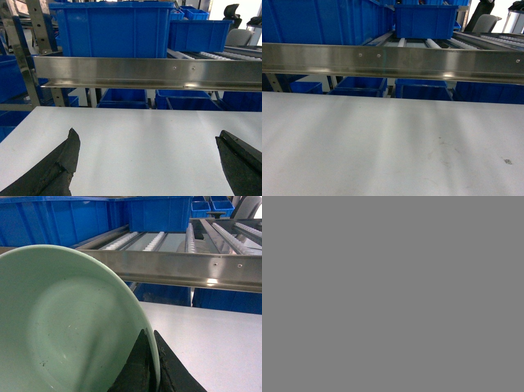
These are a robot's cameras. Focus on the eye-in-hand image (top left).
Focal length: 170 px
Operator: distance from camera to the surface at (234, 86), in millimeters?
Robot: 539mm
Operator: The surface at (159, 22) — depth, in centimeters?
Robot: 47.1cm
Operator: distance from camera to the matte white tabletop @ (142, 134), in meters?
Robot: 0.482m
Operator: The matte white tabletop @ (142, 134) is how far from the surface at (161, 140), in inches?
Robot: 2.2in
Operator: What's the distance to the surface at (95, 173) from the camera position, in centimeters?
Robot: 36.9cm
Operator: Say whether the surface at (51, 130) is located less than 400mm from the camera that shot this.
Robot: nope
